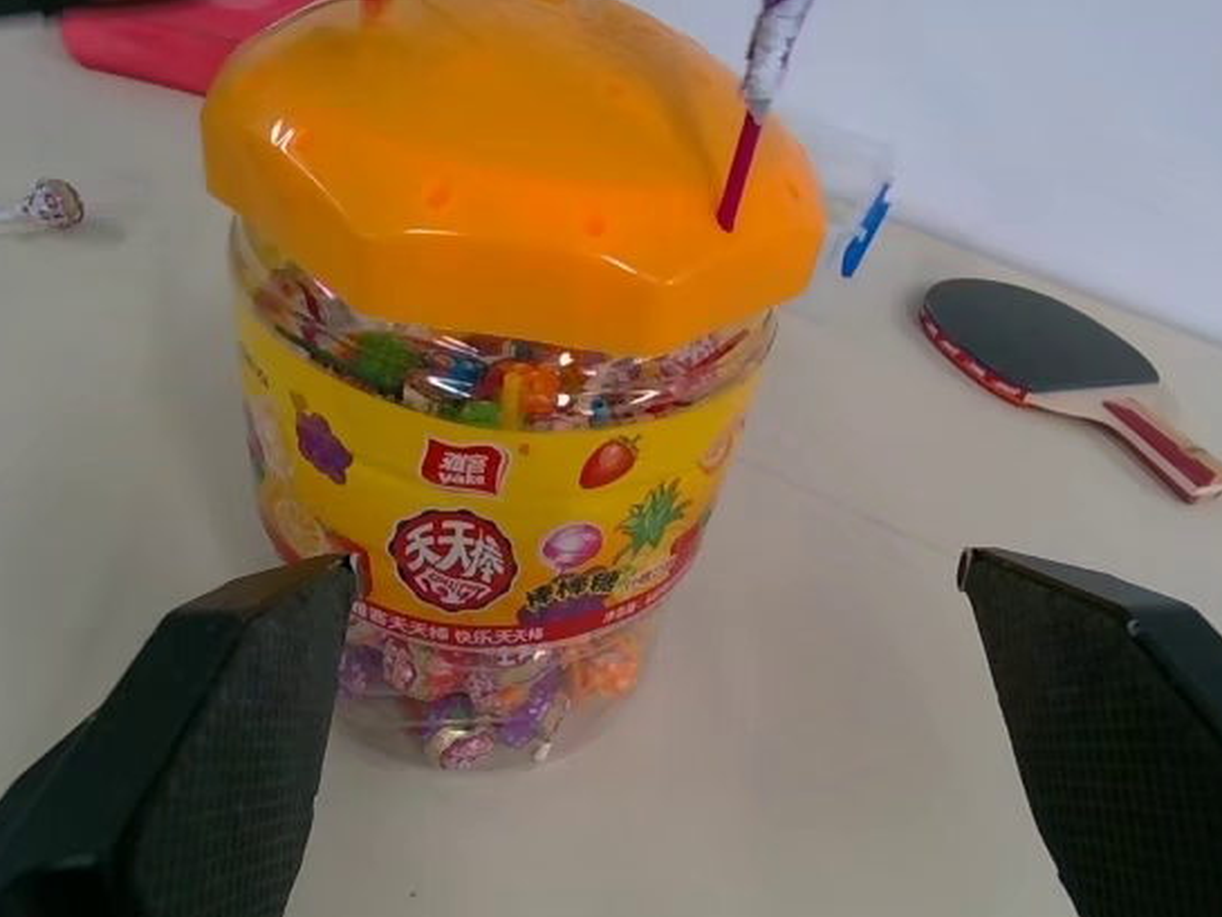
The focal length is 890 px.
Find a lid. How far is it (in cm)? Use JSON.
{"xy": [485, 155], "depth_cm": 15.5}
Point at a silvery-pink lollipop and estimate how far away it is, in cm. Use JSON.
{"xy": [50, 207], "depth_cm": 39.8}
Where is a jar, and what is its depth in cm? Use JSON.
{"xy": [505, 335], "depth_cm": 16.4}
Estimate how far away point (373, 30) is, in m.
0.173
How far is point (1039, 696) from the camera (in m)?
0.086
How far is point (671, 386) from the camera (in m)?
0.189
